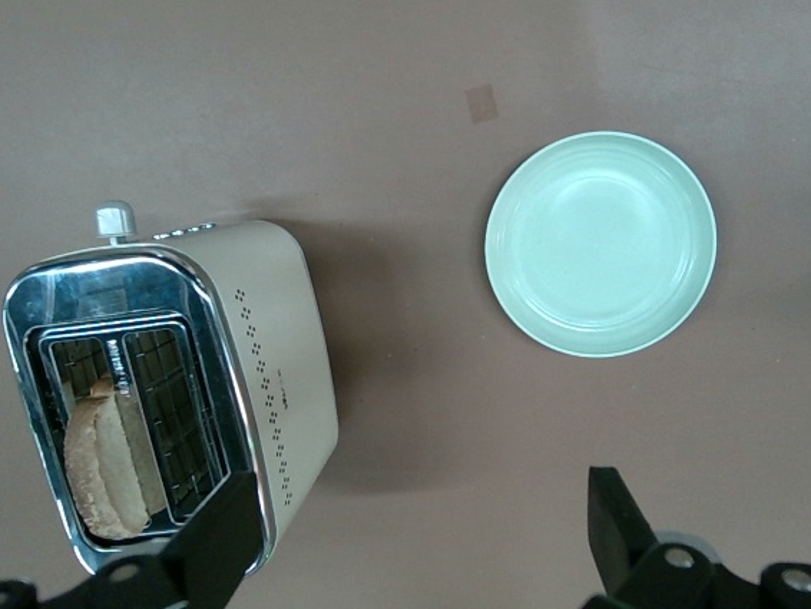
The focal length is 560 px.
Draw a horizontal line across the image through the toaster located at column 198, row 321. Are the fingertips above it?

No

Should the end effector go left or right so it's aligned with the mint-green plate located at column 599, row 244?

Right

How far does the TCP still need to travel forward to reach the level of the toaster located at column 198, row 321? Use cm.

18.9 centimeters

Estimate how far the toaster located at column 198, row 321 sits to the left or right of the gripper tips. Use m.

0.158 meters to the left

